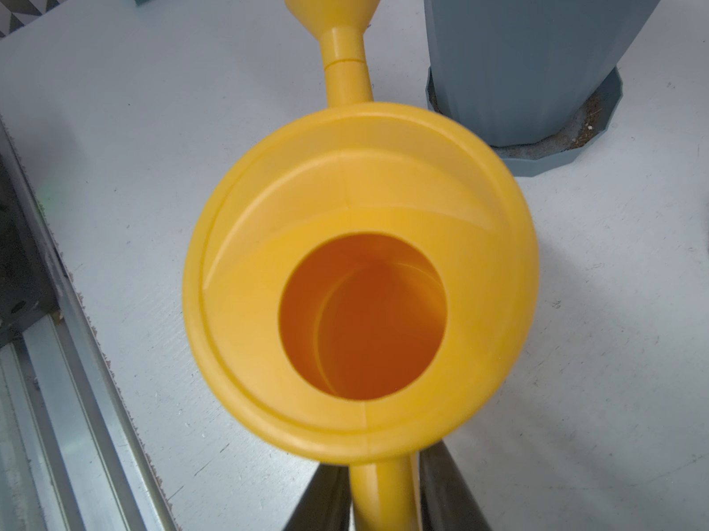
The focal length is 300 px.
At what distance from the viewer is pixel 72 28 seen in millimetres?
358

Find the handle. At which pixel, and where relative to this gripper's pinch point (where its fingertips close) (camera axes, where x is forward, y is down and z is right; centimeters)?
[381, 479], offset (-2.7, -0.8, 0.2)

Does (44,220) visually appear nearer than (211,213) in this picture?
No

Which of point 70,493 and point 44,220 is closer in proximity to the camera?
point 70,493

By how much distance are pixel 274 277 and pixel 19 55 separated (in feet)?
1.630

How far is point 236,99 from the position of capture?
0.925 feet

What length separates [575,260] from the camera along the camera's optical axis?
0.189 metres

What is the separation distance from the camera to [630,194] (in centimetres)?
20.1

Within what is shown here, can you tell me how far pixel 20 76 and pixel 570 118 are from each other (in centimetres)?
52.2

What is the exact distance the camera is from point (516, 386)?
167mm

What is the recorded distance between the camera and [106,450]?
7.15 inches

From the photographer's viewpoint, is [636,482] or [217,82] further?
[217,82]

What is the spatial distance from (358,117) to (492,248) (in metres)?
0.046

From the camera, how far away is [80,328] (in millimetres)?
214

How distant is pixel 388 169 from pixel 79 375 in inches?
9.69

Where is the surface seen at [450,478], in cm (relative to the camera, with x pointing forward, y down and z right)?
(6.9, 4.8, 2.3)

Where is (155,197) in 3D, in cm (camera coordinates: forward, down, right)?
(25.1, -5.2, -16.3)

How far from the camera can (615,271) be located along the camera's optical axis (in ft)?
0.604
